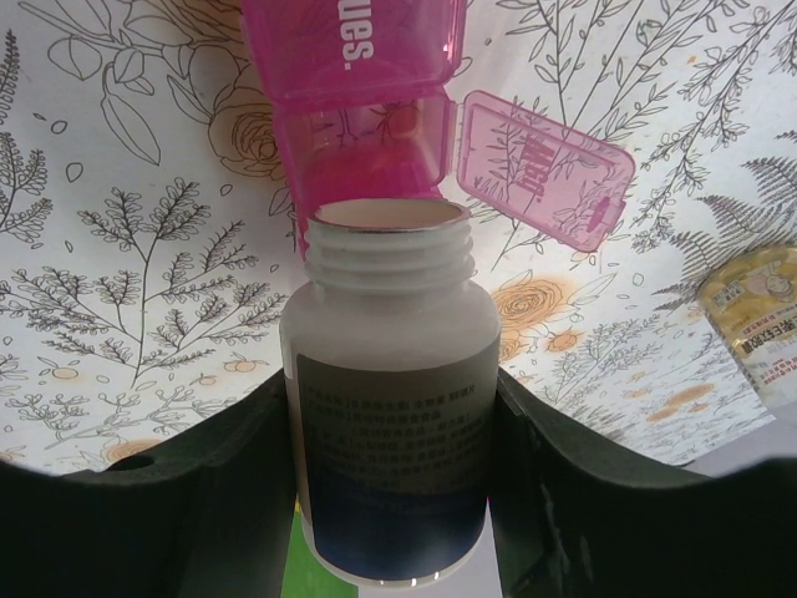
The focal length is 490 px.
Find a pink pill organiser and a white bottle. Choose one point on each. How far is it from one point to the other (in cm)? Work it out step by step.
Pink pill organiser: pixel (355, 71), depth: about 9.3 cm
White bottle: pixel (391, 333), depth: about 9.2 cm
Offset across the image: about 5.0 cm
Depth offset = 9.3 - 9.2 = 0.1 cm
Distance = sqrt(offset across the image^2 + depth offset^2) = sqrt(5.0^2 + 0.1^2) = 5.0 cm
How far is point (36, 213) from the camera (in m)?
0.131
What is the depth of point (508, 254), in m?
0.191
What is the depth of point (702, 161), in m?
0.169
